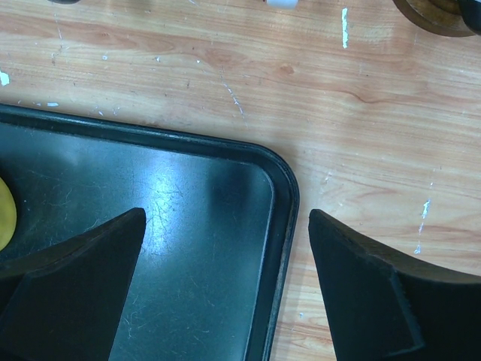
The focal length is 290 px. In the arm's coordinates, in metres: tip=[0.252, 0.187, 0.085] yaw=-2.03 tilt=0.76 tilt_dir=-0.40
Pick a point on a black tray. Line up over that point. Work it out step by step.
Black tray: pixel (219, 198)
Spot straight below the gripper: (235, 194)
Error right in the picture ≈ -0.012 m
Error up in the picture ≈ -0.004 m
Picture right, in the arm's axes = (cos(yaw), sin(yaw)) = (cos(-2.03), sin(-2.03)) = (-0.443, -0.896)
Picture up, in the arm's axes = (-sin(yaw), cos(yaw)) = (0.896, -0.443)
Move = error right × picture right + error up × picture up = -0.012 × (-0.443, -0.896) + (-0.004) × (0.896, -0.443) = (0.002, 0.013) m
Goal = tip + move = (0.252, 0.187) + (0.002, 0.013) = (0.254, 0.200) m
Length of the move = √(0.002² + 0.013²) = 0.013 m
Lined up before the move (within 0.02 m)? 0.013 < 0.02, so yes
